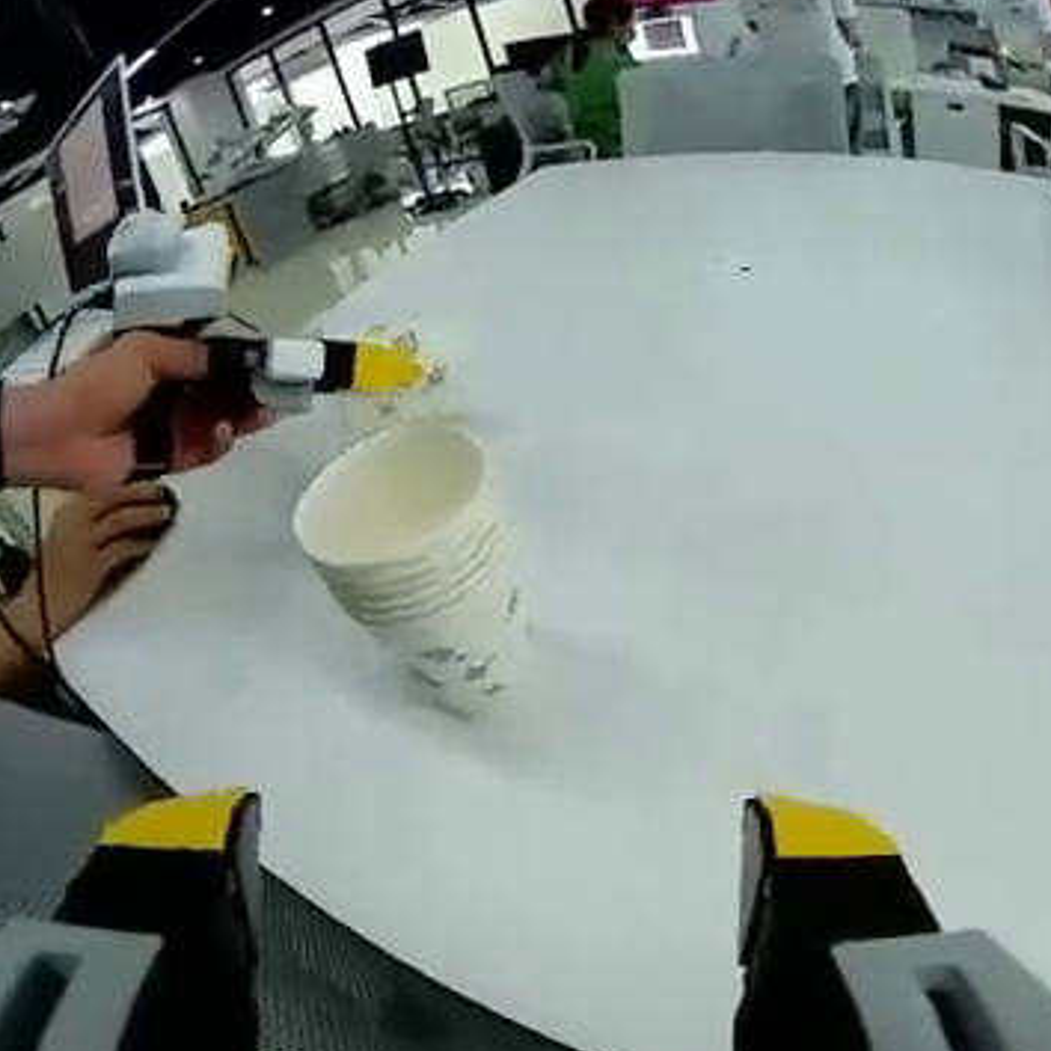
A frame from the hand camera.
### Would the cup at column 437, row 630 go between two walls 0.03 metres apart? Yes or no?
no

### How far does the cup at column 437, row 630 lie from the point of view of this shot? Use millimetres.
Along the camera's viewing axis, the cup at column 437, row 630 is 224 millimetres out.

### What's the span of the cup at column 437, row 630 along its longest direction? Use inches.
The span of the cup at column 437, row 630 along its longest direction is 4.7 inches.

